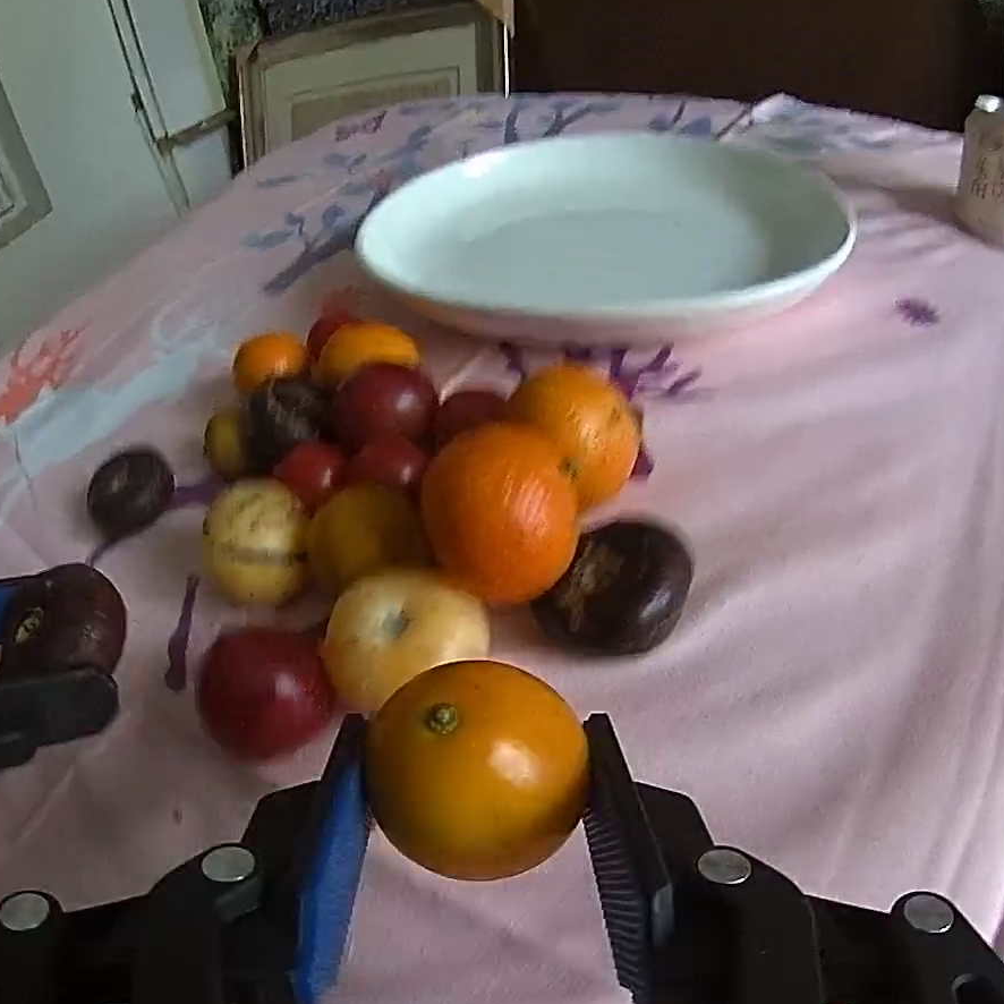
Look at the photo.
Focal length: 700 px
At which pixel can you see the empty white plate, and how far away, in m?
(606, 235), 0.351 meters
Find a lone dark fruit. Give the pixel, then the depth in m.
(130, 490), 0.251 meters
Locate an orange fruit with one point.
(477, 769)
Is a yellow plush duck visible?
No
